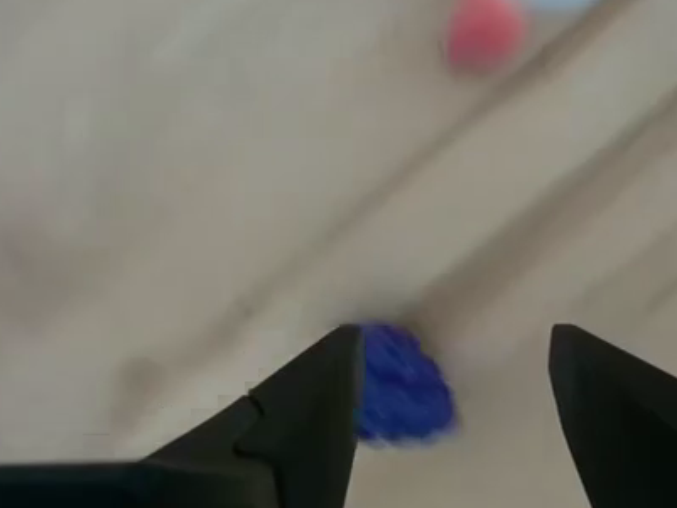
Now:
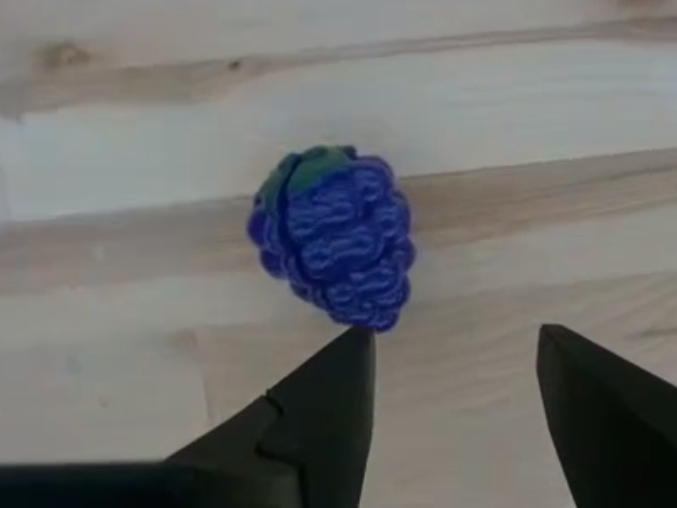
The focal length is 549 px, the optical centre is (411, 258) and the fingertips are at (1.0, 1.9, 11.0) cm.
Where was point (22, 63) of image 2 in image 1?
[115, 388]
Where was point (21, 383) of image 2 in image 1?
out of view
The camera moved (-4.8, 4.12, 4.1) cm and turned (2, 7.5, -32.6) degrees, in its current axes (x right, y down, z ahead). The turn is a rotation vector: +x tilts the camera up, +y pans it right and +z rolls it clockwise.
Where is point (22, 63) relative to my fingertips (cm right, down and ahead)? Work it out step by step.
In image 1: (115, 388)
Lens distortion: small
With the camera's turn undone = (115, 388) rotated by (-2, -7.5, 32.6) degrees = (-16, 201)
Shift in y = 201 - 63 = 138 px
Pixels from centre = 201 - 258 = -57 px
Depth = (focal length * move down - pixels from centre * move ahead) / shift = (549 * 4.12 - (-57) * 4.1) / 138 = (2261.88 - (-233.7)) / 138 = 2495.58 / 138 = 18.1 cm
Right of the camera ~ -13.0 cm
Down from the camera ~ -6.5 cm
Offset = (right, down, depth) - fingertips = (-13.0, -6.5, 18.1) - (1.0, 1.9, 11.0) = (-14.0, -8.4, 7.1) cm
Between the fingers? no
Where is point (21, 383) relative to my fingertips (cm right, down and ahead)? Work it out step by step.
In image 1: out of view, so can't triangulate
Depth ~ 20.2 cm
Right of the camera ~ -14.6 cm
Down from the camera ~ 4.7 cm
Offset = (right, down, depth) - fingertips = (-14.6, 4.7, 20.2) - (1.0, 1.9, 11.0) = (-15.6, 2.8, 9.2) cm
Between the fingers? no
